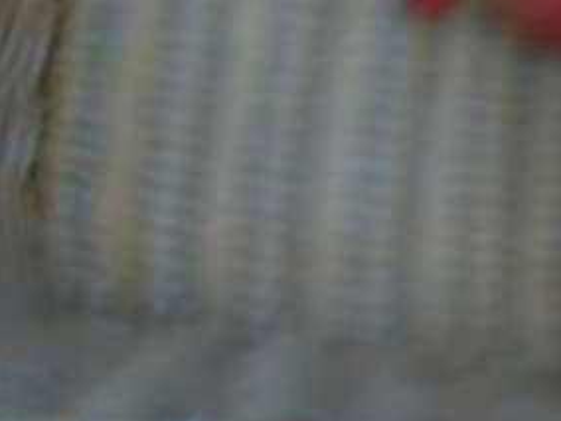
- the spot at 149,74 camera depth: 29.4 cm
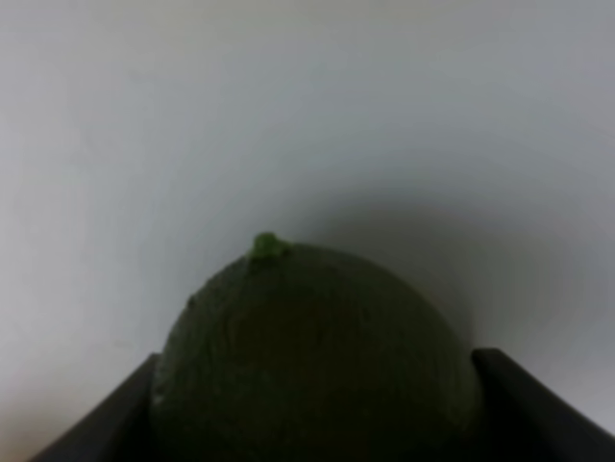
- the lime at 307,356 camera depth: 8.3 cm
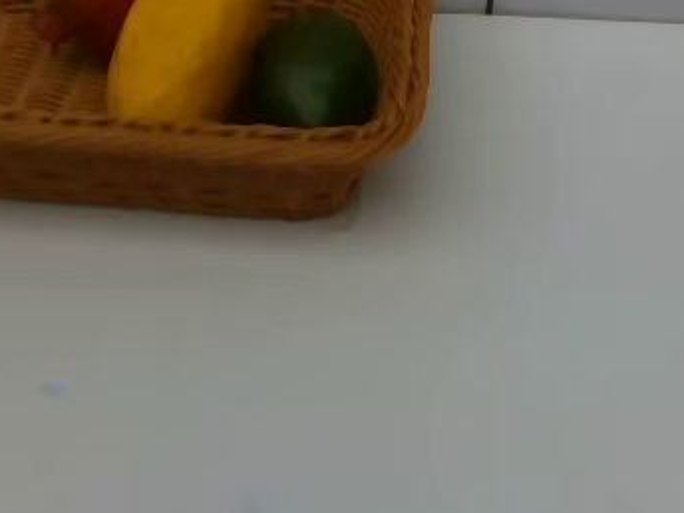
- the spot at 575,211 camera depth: 57.3 cm
